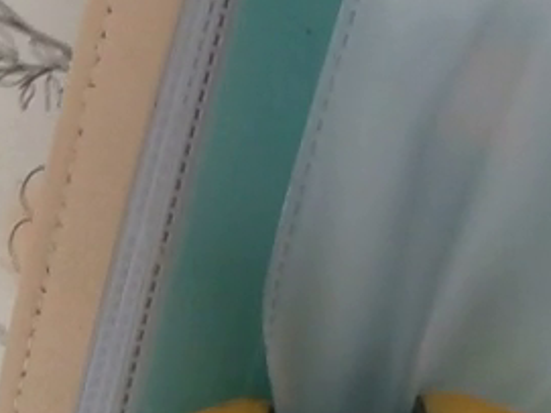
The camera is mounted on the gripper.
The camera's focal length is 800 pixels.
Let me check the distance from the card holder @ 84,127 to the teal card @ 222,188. 0.8 inches
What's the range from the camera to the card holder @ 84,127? 4.1 inches
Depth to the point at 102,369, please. 4.3 inches
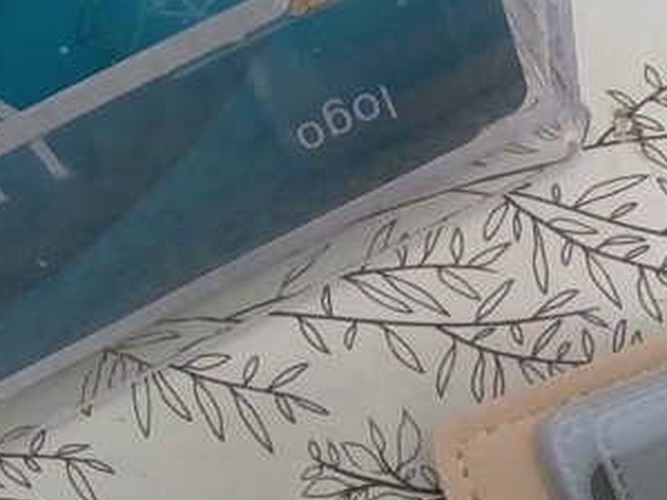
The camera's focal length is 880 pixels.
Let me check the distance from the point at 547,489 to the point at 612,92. 2.1 inches
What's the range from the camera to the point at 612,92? 4.5 inches
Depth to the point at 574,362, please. 4.3 inches
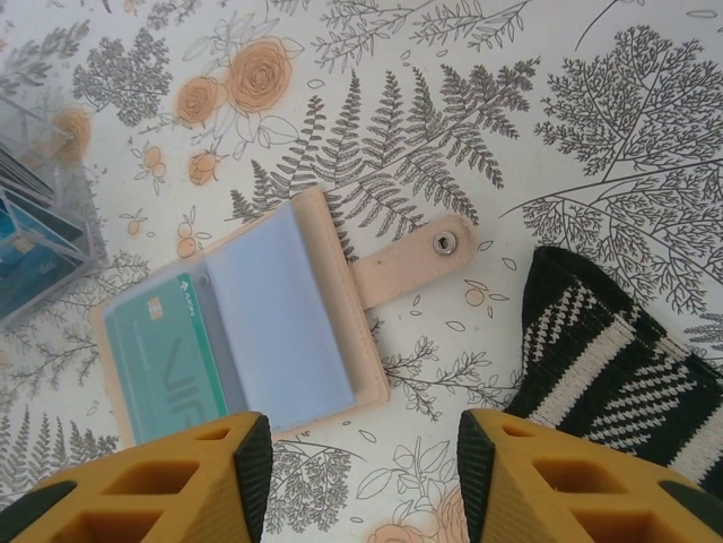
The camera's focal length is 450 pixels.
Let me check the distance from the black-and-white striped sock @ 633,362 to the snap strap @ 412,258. 3.5 inches
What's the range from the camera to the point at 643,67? 6.6 inches
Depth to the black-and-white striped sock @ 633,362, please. 5.9 inches
